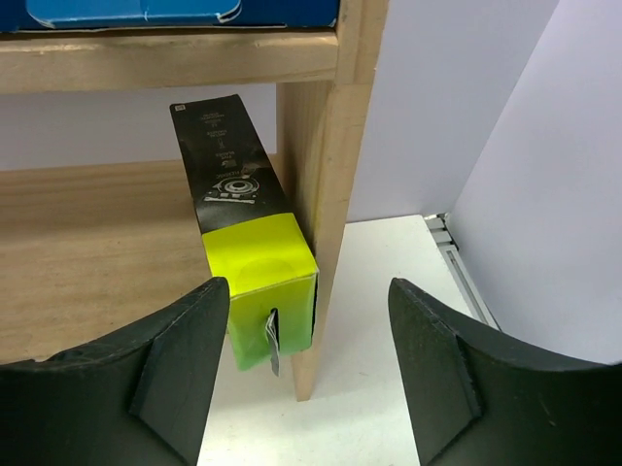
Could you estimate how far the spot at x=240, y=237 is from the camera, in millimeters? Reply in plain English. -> The camera is separated from the spot at x=240, y=237 by 210 millimeters.
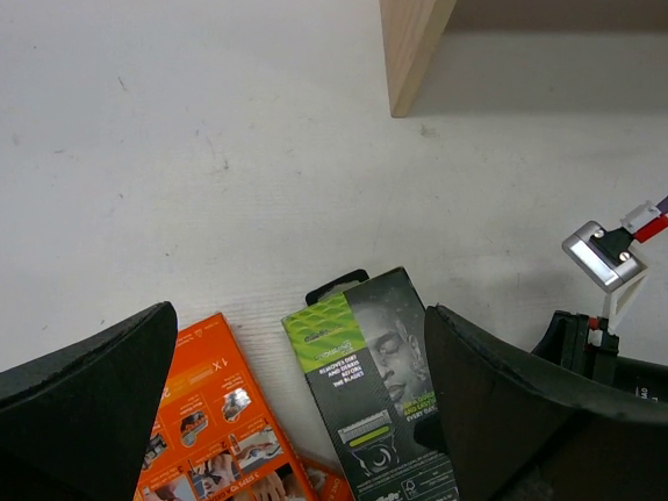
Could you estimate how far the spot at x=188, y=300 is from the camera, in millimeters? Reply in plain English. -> The camera is separated from the spot at x=188, y=300 by 381 millimeters.
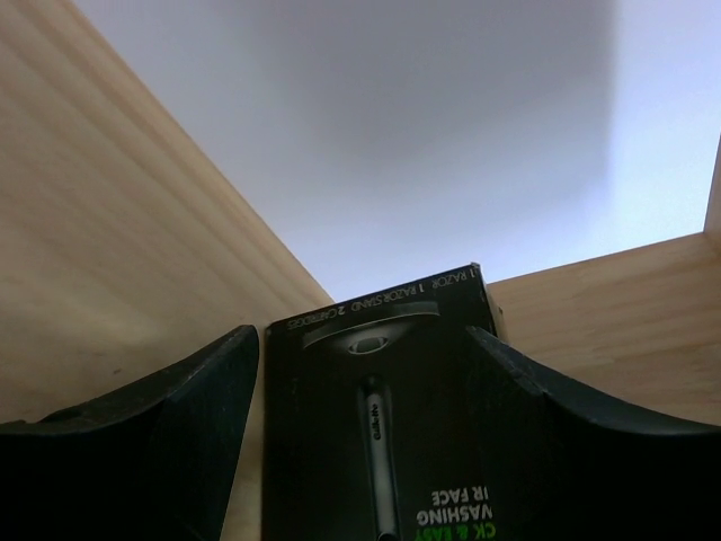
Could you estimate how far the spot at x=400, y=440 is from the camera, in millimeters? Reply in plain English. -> The camera is separated from the spot at x=400, y=440 by 156 millimeters.
